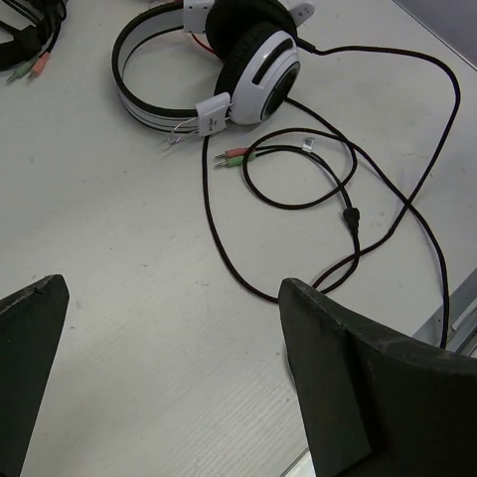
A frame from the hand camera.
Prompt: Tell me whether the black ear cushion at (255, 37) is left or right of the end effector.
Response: right

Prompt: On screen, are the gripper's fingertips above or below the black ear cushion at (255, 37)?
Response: below

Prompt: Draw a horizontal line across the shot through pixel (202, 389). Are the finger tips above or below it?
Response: above

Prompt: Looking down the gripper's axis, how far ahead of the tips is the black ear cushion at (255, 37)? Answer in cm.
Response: about 29.5cm

